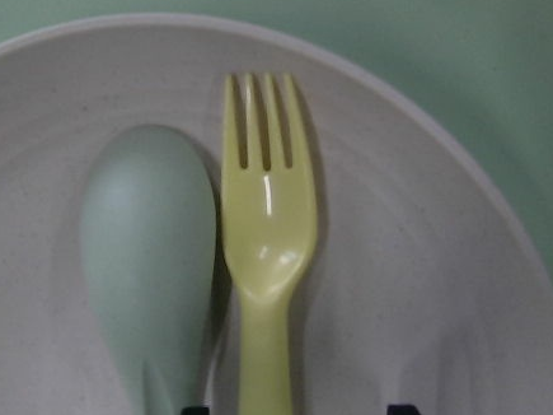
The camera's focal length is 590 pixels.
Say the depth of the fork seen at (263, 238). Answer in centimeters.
15.3 centimeters

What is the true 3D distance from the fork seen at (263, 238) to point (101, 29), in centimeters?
6.4 centimeters

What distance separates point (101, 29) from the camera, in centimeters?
13.7 centimeters

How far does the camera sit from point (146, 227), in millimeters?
148 millimeters

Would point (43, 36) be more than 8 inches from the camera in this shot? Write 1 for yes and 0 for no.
0

